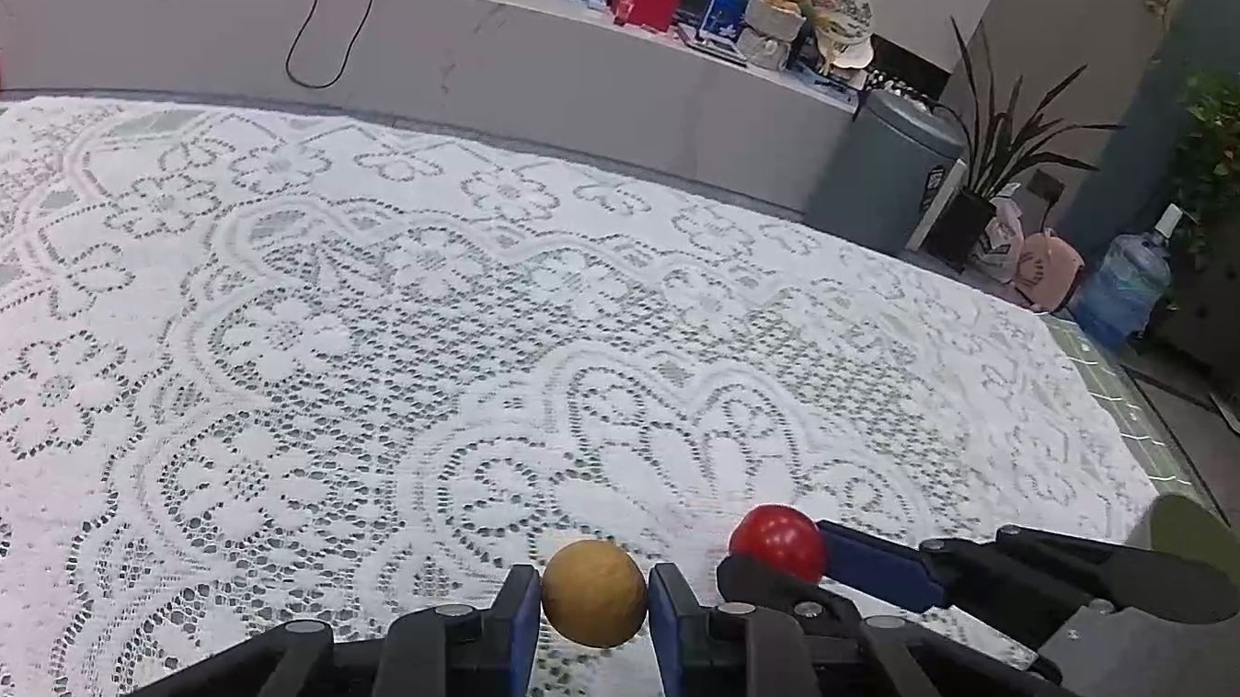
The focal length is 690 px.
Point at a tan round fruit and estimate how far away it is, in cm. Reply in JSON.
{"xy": [595, 592], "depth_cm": 14.5}
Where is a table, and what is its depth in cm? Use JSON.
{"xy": [137, 375], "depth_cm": 21.8}
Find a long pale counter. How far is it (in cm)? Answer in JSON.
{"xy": [433, 62], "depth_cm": 125.7}
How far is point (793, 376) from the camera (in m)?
0.349
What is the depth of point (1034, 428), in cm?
41.1
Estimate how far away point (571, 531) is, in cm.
23.6
